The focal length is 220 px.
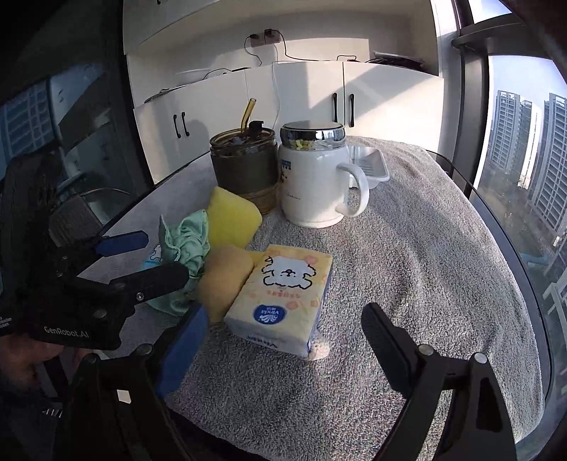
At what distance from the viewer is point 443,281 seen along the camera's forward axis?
184 millimetres

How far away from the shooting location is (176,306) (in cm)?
16.7

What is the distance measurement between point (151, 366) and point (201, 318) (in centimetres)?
4.1

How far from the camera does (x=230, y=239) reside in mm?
212

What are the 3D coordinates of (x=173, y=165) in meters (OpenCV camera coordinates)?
(-0.629, -0.461, 1.059)

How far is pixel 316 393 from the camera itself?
12.7 cm

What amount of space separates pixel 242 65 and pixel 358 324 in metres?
1.407

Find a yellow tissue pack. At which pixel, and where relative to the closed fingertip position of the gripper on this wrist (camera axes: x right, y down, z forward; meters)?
(287, 287), offset (0.001, -0.010, 0.009)

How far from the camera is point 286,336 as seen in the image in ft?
0.366

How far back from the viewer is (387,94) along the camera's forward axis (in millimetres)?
572

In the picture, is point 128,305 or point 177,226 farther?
point 177,226

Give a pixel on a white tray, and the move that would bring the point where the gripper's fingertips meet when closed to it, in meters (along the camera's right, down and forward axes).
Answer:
[369,166], offset (0.179, -0.204, 0.285)

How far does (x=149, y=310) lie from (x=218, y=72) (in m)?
1.405

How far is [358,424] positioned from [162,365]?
129mm

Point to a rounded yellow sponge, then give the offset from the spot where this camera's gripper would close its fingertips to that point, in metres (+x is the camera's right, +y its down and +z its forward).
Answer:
[223, 279], offset (-0.043, -0.013, 0.014)

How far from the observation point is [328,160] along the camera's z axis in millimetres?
213

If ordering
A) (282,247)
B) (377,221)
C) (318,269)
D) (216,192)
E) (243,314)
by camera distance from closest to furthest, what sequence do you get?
(243,314), (318,269), (282,247), (216,192), (377,221)

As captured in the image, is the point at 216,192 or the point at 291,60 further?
the point at 291,60

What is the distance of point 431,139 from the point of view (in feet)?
2.015

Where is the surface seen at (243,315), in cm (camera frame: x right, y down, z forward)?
(-2.5, 4.2, 12.5)

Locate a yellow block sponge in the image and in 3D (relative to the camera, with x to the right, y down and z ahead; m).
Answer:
(230,216), at (-0.052, -0.028, 0.205)
